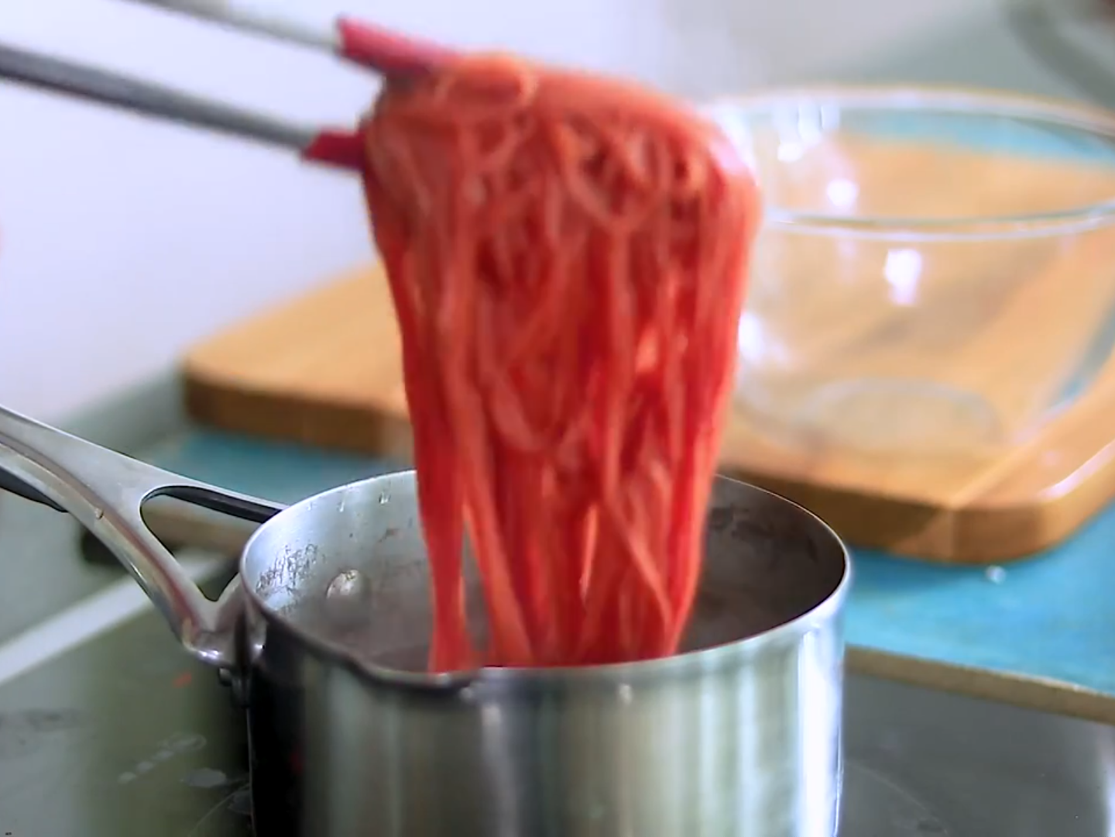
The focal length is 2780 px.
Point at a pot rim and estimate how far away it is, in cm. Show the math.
Position in the image: (540, 675)
Opposite edges: (236, 630), (834, 621)
Size in pixels = √((834 − 236)² + (630 − 621)²) = 598 px
Actual size ≈ 15.8 cm
Depth = focal length × actual size / size in pixels = 2780 × 15.8 / 598 = 73.5 cm
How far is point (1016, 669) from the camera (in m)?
0.939
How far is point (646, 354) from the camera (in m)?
0.792
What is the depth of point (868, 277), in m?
1.113
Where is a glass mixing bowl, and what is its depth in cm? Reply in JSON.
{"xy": [936, 263], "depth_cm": 109.1}
